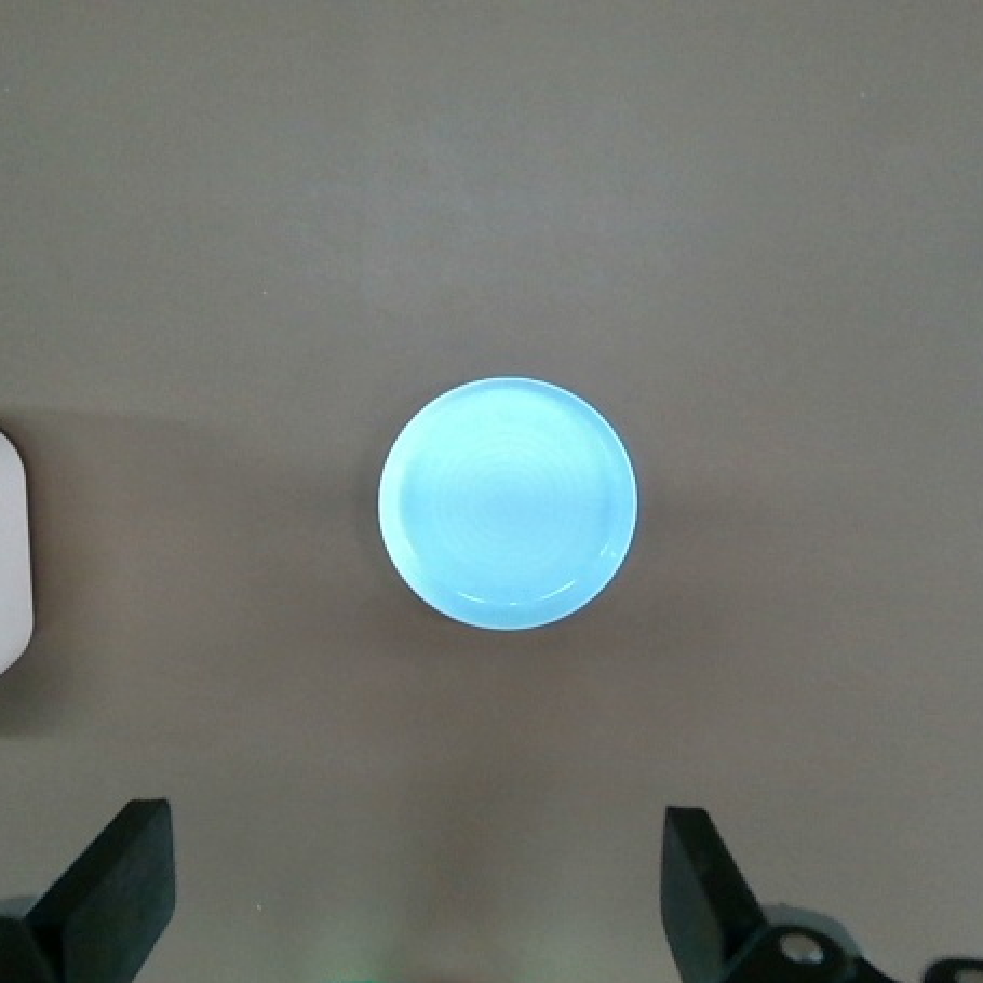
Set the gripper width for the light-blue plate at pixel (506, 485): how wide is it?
0.185 meters
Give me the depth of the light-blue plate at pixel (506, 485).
0.612 meters
